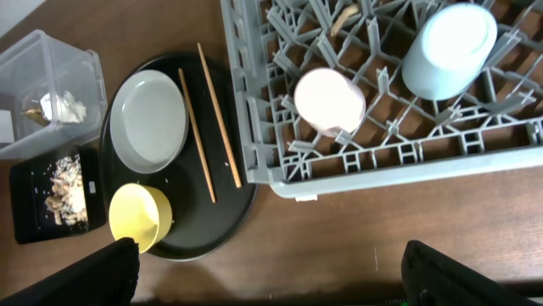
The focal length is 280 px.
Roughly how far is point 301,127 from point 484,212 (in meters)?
0.24

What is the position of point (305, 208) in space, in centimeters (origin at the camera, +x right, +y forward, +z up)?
(5.3, 40.0, -8.2)

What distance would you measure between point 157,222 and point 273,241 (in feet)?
0.65

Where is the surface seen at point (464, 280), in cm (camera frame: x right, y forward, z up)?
(4.8, 6.6, -3.1)

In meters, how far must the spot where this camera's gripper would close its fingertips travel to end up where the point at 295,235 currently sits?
0.33

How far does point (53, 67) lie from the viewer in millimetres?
490

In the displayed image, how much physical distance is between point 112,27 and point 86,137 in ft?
0.78

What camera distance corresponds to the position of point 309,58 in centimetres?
38.4

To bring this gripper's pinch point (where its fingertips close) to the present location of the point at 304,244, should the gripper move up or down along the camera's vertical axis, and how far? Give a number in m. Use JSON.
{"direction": "down", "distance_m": 0.099}

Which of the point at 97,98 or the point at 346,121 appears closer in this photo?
the point at 346,121

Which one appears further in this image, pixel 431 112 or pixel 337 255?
pixel 337 255

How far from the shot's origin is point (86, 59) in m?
0.57

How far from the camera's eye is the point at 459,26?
0.752ft

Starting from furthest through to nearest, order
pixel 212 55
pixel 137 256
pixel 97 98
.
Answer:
1. pixel 97 98
2. pixel 212 55
3. pixel 137 256

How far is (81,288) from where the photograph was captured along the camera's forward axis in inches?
2.65

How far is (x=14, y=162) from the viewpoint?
0.71m

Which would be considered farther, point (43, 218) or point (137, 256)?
point (43, 218)

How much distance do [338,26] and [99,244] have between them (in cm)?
61.2

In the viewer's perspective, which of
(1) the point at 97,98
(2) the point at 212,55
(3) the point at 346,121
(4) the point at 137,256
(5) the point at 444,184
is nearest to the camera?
(4) the point at 137,256

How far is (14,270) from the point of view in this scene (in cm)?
69.9

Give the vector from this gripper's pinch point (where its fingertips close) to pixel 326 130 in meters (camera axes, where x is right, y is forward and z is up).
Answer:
(0.064, 0.214, 0.059)

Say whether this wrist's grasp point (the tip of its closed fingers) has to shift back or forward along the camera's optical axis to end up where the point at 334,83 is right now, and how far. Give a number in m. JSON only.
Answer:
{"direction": "forward", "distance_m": 0.183}

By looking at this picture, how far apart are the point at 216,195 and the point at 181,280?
17.2 cm

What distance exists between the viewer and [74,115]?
1.682 ft

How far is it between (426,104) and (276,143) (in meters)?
0.20

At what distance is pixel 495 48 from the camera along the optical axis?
280 mm

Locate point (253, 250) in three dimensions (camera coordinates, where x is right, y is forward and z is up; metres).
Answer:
(-0.025, 0.432, -0.154)
